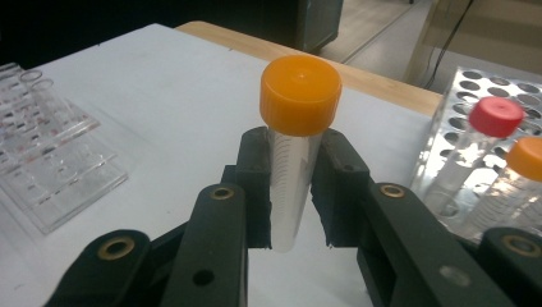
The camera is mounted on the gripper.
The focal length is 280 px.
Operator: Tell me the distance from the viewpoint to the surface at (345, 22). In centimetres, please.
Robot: 246.0 cm.
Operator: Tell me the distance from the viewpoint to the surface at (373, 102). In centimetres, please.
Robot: 37.0 cm.
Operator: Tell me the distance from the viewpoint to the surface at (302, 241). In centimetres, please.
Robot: 22.9 cm.
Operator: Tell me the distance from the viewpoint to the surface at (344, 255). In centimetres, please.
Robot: 22.1 cm.
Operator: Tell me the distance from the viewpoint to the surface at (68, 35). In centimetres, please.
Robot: 75.7 cm.
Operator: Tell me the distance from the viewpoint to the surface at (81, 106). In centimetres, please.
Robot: 35.7 cm.
